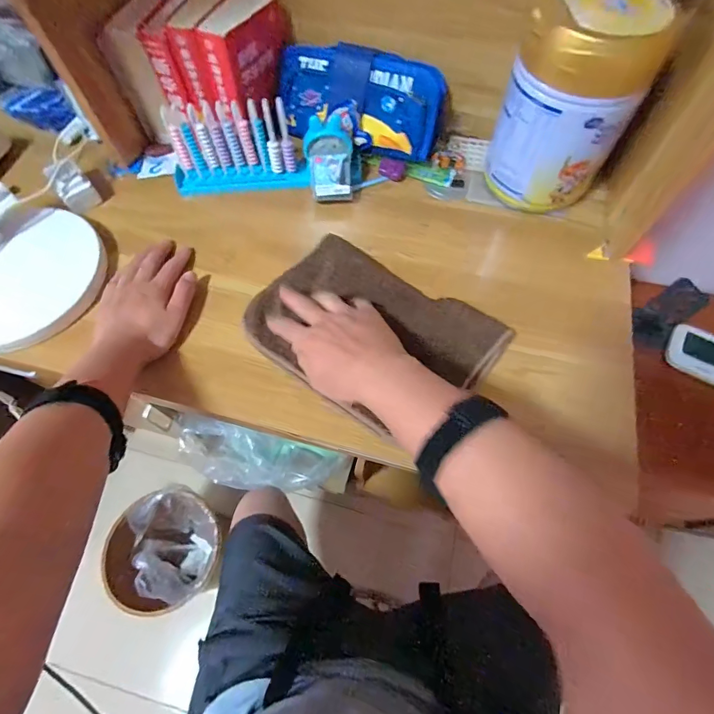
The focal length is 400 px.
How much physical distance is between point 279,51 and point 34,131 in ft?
1.238

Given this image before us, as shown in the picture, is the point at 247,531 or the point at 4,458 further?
the point at 247,531

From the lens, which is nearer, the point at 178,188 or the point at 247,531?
the point at 178,188

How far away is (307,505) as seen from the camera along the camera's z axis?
3.311ft

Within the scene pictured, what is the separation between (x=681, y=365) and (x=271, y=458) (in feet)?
2.393

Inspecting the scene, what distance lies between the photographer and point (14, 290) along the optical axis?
503 millimetres

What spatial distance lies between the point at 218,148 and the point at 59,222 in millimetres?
229

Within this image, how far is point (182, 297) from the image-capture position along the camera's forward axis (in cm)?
43.5

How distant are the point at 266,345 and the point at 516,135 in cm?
35.2

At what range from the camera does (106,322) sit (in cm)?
39.1

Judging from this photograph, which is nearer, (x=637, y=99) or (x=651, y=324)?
(x=637, y=99)

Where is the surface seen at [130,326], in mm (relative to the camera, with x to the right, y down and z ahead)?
(-223, -30, 393)

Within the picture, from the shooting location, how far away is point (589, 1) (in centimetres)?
35.8

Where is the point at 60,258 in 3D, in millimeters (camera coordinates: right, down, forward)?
(-398, -133, 538)

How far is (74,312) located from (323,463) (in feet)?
1.638

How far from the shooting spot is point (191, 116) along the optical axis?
0.465 metres

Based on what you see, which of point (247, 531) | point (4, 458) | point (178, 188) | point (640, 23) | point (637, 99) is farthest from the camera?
point (247, 531)

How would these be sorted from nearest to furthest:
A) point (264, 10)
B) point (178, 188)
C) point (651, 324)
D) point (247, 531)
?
point (264, 10), point (178, 188), point (247, 531), point (651, 324)

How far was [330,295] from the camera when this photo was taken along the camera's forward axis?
0.402 metres

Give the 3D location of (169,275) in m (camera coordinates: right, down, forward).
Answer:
(-0.211, -0.092, 0.452)

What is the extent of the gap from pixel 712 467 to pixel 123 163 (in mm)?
1106

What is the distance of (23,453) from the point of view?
0.838 feet

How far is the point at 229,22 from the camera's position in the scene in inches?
17.16
